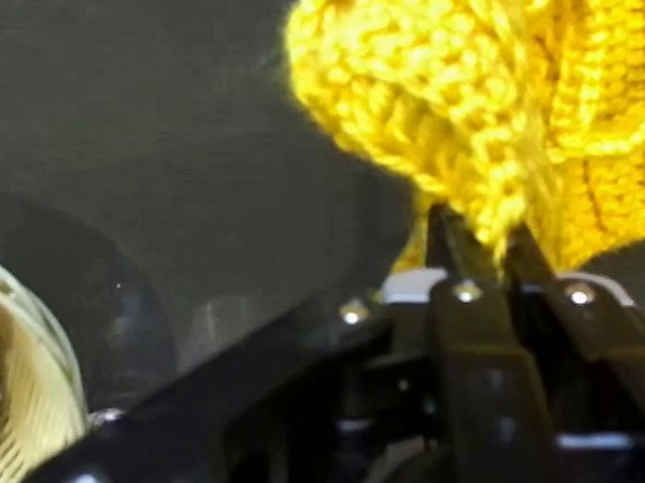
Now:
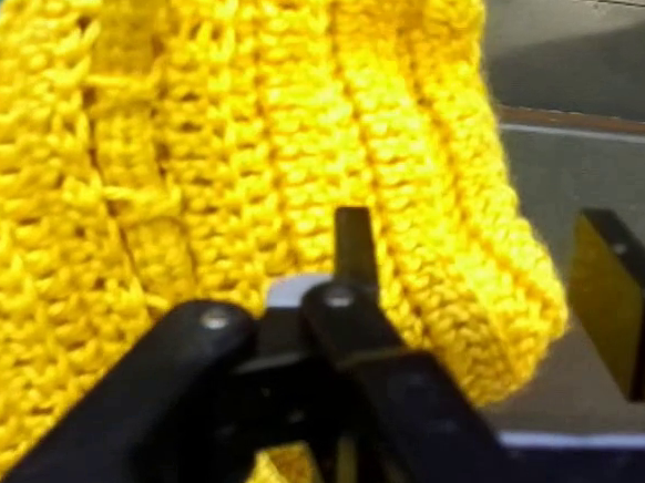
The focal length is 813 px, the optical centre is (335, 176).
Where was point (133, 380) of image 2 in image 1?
on the gripper
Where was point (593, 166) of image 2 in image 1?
out of view
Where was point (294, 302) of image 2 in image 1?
on the gripper
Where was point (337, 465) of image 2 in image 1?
on the gripper
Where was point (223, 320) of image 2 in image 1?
on the gripper
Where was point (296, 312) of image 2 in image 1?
on the gripper
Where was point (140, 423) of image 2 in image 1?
on the gripper
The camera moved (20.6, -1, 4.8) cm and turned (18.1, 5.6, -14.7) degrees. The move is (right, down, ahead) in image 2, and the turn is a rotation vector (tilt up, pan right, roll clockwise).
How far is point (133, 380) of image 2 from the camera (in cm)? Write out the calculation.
Match in image 1: it moves with the camera, so can't triangulate
Depth ≈ 10.3 cm
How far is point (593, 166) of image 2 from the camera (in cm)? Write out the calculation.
Match in image 1: out of view, so can't triangulate
Depth ≈ 26.9 cm
